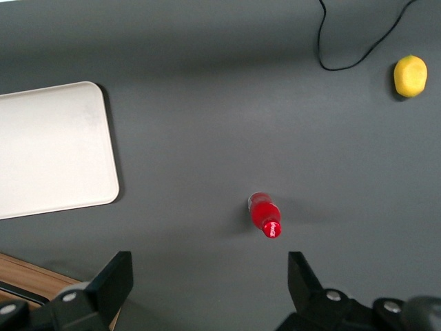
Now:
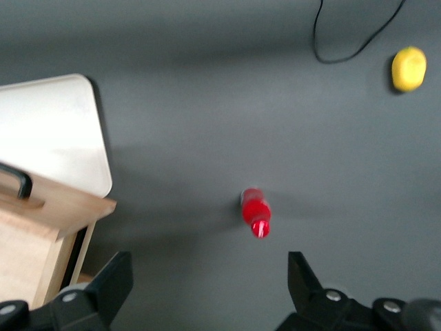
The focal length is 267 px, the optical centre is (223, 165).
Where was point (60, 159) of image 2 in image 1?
[68, 165]
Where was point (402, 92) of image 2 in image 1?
[405, 98]
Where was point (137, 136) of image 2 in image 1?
[145, 142]
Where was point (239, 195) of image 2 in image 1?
[247, 200]
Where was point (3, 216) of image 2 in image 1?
moved
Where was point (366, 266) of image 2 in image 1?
[375, 272]
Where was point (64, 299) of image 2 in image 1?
on the gripper
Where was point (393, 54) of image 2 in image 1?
[395, 62]
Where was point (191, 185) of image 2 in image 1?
[199, 190]
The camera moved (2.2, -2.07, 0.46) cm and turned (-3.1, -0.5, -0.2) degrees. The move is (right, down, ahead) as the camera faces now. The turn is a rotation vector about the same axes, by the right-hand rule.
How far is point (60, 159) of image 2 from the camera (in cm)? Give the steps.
Same point in image 1: (68, 165)
Lens distortion: small
Without the rotation = (68, 165) rotated by (3.1, 0.5, 0.2) degrees = (71, 150)
Parallax in x = 71 - 60 = 11 px
Pixels from centre = 71 - 223 = -152 px
Depth = (focal length * move right - pixels from centre * move ahead) / parallax = (267 * 2.2 - (-152) * 0.46) / 11 = (587.4 - (-69.92)) / 11 = 657.32 / 11 = 59.8 cm
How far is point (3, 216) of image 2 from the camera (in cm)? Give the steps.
Same point in image 1: it moved, so can't triangulate
Depth by eye ≈ 27.8 cm
